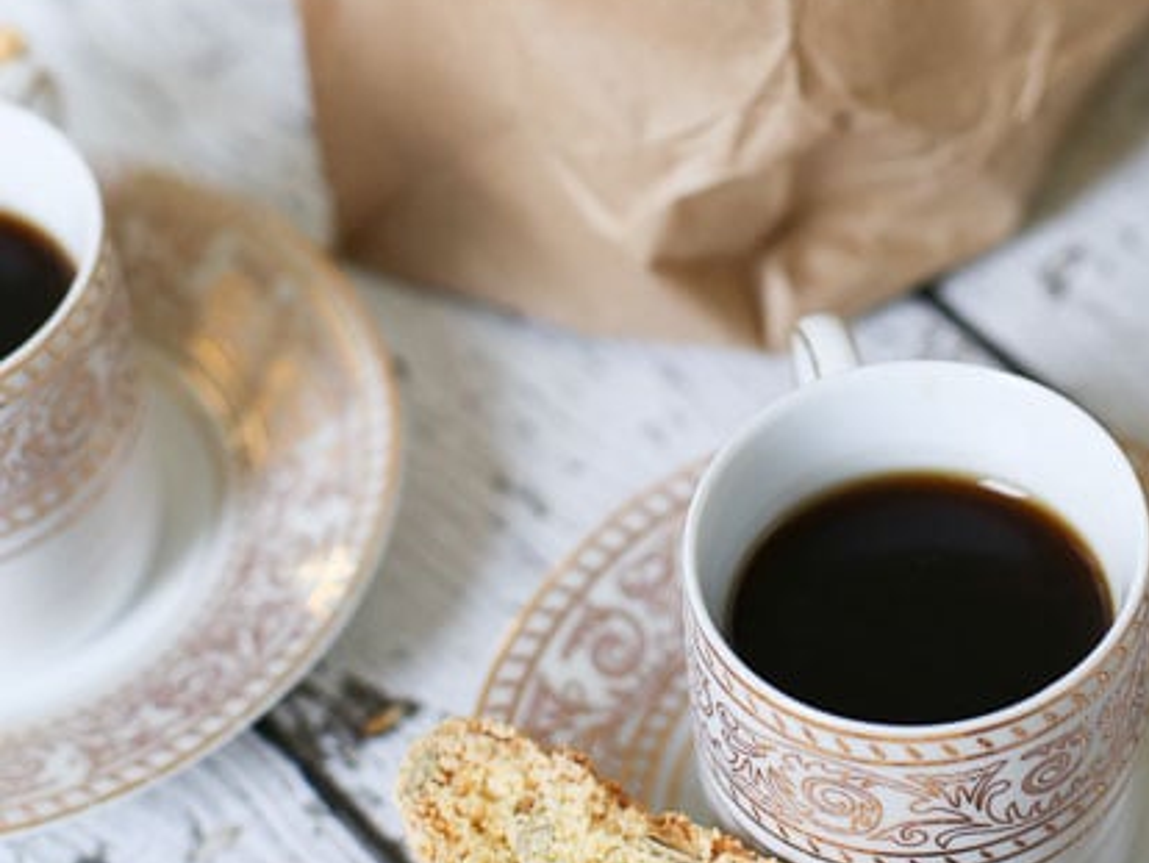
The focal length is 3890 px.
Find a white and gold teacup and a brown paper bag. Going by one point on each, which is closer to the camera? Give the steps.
White and gold teacup: at (961, 778), depth: about 46.7 cm
Brown paper bag: at (700, 62), depth: about 54.3 cm
Comparison: 46.7 < 54.3
Answer: white and gold teacup
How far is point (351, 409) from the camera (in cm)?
56.7
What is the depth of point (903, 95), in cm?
56.2
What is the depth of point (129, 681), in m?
0.537
